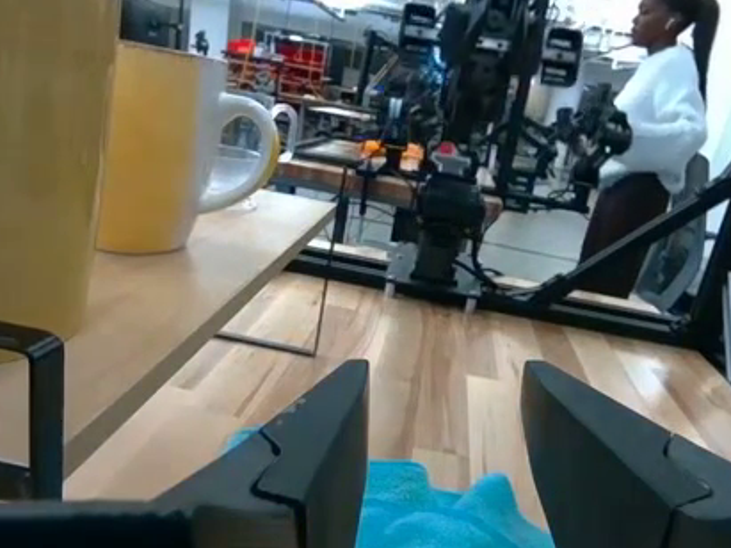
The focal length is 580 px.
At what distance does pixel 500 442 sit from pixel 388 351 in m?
0.17

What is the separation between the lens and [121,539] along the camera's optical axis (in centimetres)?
3.5

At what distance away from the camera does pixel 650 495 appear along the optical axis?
61 millimetres

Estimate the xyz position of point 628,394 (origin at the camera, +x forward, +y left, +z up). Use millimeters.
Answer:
(575, -273, -124)

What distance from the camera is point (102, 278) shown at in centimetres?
26.9

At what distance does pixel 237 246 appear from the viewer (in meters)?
0.35

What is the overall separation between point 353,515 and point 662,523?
4.6 centimetres

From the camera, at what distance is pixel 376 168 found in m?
1.88

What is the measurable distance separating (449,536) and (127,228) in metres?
0.23

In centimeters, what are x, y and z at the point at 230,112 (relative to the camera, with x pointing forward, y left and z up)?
(30.4, 6.9, 8.3)

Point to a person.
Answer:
[650, 136]

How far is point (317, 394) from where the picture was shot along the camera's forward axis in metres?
0.09

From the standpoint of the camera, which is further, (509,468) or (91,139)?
(509,468)

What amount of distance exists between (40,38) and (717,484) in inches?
7.37

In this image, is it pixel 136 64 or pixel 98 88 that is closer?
pixel 98 88

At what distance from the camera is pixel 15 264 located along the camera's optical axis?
184 millimetres

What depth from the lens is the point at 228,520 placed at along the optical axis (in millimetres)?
39

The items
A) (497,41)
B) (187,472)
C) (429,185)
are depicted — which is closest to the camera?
(187,472)
